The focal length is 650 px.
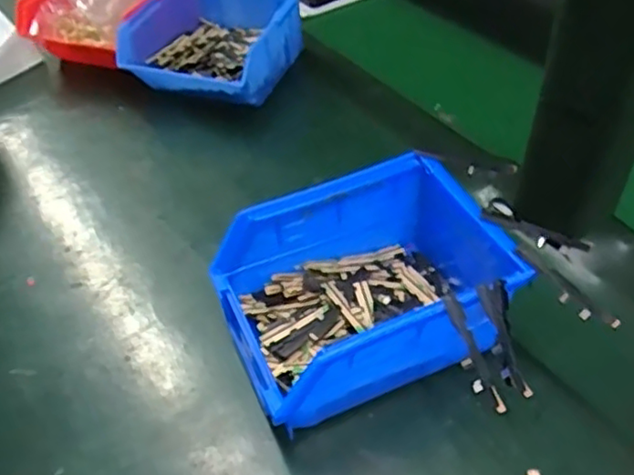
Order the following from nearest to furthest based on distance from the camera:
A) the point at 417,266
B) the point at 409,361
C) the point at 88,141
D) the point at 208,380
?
1. the point at 409,361
2. the point at 208,380
3. the point at 417,266
4. the point at 88,141

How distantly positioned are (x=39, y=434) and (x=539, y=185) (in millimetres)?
315

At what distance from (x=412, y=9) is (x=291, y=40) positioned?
0.246 meters

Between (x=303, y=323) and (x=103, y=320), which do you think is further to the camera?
(x=103, y=320)

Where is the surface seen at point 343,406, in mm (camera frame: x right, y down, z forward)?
(13, 87, 333)

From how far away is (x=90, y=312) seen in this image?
39.9cm

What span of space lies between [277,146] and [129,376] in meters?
0.212

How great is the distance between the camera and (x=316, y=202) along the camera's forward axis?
35.8cm

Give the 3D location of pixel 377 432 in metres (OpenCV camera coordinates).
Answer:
(0.031, 0.100, 0.334)

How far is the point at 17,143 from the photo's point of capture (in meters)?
0.523

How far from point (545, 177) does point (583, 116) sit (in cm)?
4.3

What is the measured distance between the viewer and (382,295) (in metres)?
0.375

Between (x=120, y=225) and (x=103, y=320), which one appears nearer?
(x=103, y=320)

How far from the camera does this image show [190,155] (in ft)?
1.662

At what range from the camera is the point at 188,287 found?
16.25 inches

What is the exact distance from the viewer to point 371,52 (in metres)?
0.758

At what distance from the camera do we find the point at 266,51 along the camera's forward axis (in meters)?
0.516

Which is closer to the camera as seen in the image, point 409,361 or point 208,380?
point 409,361

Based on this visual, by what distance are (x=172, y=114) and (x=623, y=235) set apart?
0.353 m

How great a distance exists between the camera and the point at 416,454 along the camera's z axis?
12.83 inches

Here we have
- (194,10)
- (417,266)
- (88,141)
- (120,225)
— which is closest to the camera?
(417,266)

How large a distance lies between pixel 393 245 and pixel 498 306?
4.24 inches

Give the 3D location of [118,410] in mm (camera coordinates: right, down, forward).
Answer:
(-110, 95, 352)
